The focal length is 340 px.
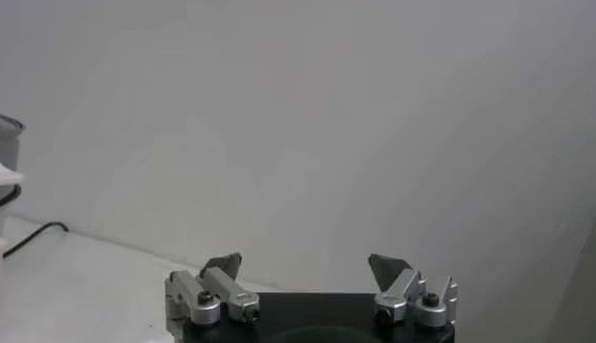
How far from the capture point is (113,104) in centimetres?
60.8

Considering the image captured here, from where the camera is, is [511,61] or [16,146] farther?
[511,61]

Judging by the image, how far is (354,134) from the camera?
22.29 inches

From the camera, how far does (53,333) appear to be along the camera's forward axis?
37.6 cm

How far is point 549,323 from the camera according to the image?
566mm

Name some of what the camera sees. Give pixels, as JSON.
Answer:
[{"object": "black cable", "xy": [29, 238]}]

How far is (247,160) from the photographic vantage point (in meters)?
0.589

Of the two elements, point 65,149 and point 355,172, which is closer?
point 355,172

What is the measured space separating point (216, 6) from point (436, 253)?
55.5 centimetres

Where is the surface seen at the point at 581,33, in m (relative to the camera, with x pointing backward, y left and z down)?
(-0.518, -0.422, -0.204)

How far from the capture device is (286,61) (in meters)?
0.567

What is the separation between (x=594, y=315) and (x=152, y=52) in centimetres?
85.4

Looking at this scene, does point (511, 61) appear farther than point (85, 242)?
No

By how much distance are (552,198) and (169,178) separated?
64.2 centimetres

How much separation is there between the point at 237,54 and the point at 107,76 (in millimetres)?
244

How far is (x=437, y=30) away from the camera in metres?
0.538

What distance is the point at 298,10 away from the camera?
55.8 centimetres

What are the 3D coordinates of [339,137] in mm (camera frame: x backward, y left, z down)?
(-569, -68, -56)
